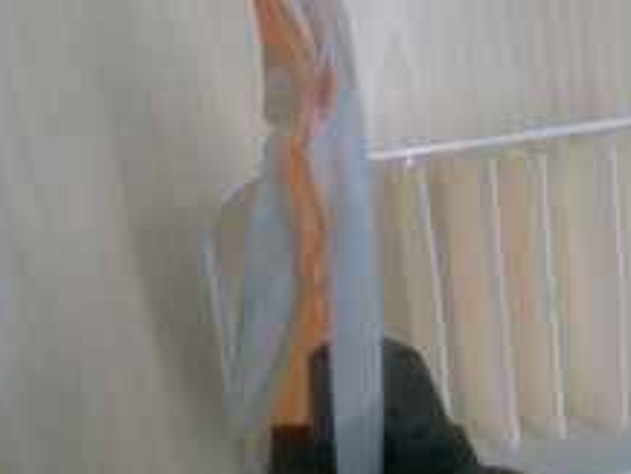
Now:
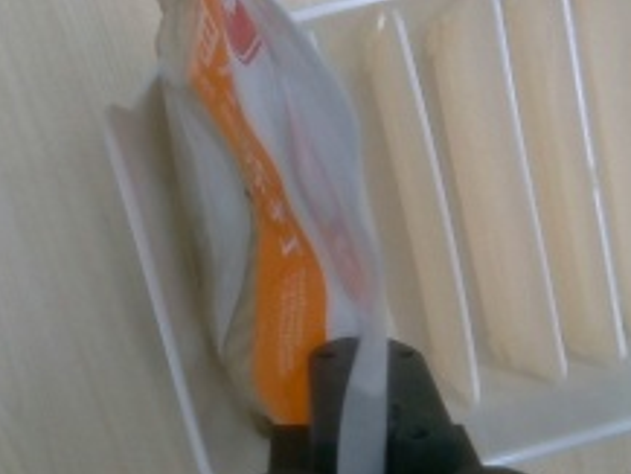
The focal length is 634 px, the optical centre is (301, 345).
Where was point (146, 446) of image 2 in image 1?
[180, 461]
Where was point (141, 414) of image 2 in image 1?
[179, 435]
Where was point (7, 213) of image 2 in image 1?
[94, 265]
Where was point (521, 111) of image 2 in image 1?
[505, 242]
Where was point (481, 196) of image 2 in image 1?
[469, 298]
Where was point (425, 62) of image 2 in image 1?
[437, 190]
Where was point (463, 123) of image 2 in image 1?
[461, 242]
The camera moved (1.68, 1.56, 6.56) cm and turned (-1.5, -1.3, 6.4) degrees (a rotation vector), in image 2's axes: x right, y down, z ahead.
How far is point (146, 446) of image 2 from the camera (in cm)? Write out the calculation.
Match in image 1: (180, 461)
Lens distortion: small
Corrected for the turn = (180, 461) rotated by (1.5, 1.3, -6.4) degrees = (208, 455)
Shift in x = 208 - 146 = 62 px
Pixels from centre = 208 - 301 = -93 px
Depth = (focal length * move right - pixels from centre * move ahead) / shift = (634 * 1.68 - (-93) * 6.56) / 62 = (1065.12 - (-610.08)) / 62 = 1675.2 / 62 = 27.0 cm
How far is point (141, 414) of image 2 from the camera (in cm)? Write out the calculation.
Match in image 1: (179, 435)
Lens distortion: small
Corrected for the turn = (179, 435) rotated by (1.5, 1.3, -6.4) degrees = (204, 430)
Shift in x = 204 - 141 = 63 px
Pixels from centre = 204 - 301 = -97 px
Depth = (focal length * move right - pixels from centre * move ahead) / shift = (634 * 1.68 - (-97) * 6.56) / 63 = (1065.12 - (-636.32)) / 63 = 1701.44 / 63 = 27.0 cm
